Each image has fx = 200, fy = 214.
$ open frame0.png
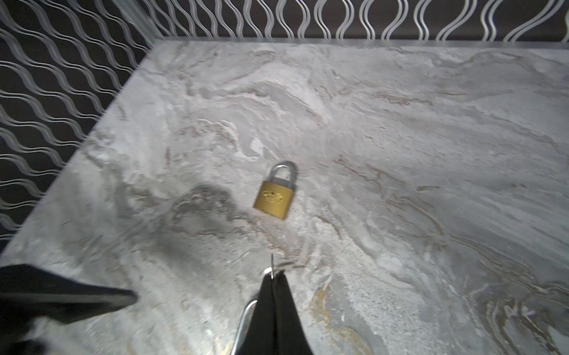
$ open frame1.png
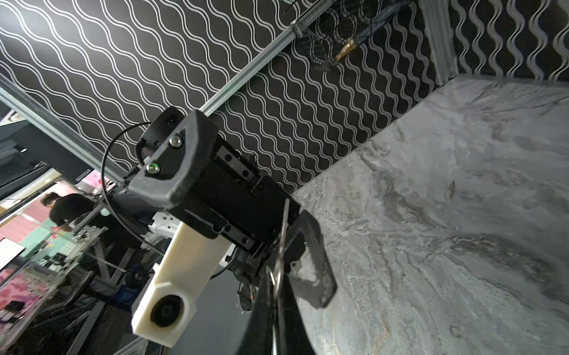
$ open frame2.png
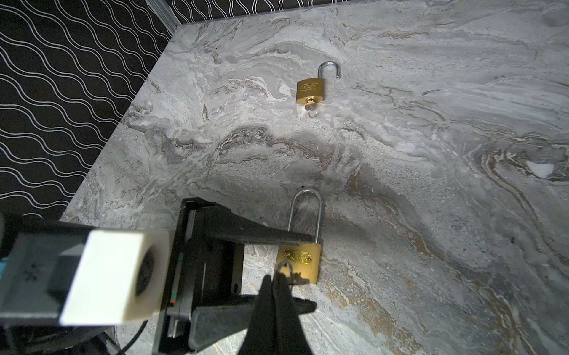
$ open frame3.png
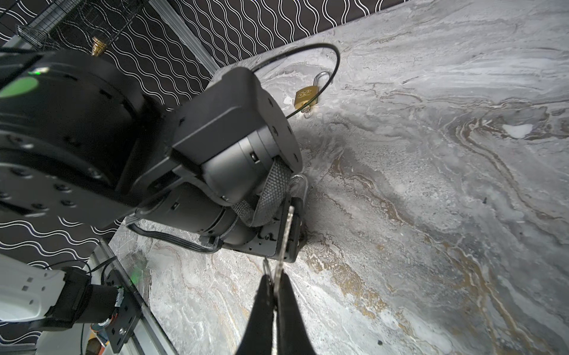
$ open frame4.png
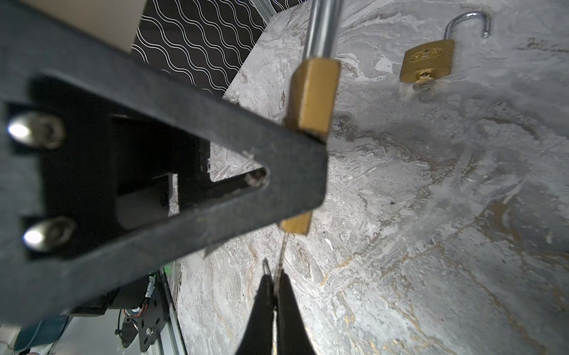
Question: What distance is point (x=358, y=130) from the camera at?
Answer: approximately 26.7 cm

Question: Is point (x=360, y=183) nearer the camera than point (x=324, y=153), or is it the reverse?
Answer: point (x=324, y=153)

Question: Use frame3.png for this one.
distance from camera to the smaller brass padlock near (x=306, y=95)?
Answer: approximately 41.0 cm

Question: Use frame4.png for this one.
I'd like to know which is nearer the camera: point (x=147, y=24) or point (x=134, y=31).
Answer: point (x=134, y=31)

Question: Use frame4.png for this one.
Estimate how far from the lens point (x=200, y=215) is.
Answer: approximately 4.8 cm

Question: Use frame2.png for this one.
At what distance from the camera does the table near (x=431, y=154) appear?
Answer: approximately 26.3 cm

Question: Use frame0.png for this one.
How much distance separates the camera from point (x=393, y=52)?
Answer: approximately 31.8 cm

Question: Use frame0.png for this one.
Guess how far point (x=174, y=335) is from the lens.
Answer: approximately 25.5 cm

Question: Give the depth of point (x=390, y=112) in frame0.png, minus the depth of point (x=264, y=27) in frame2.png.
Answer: -21.1 cm

